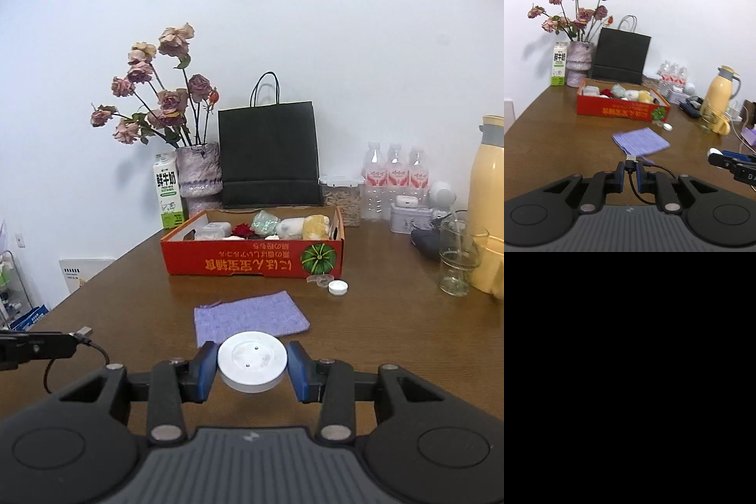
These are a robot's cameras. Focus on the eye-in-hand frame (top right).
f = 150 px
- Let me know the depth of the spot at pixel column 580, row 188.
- about 8.2 centimetres
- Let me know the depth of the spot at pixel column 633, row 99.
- about 64.2 centimetres
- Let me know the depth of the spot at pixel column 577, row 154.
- about 30.8 centimetres
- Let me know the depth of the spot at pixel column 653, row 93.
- about 66.4 centimetres
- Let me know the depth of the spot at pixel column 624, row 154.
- about 34.2 centimetres
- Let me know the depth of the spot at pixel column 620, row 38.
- about 61.0 centimetres
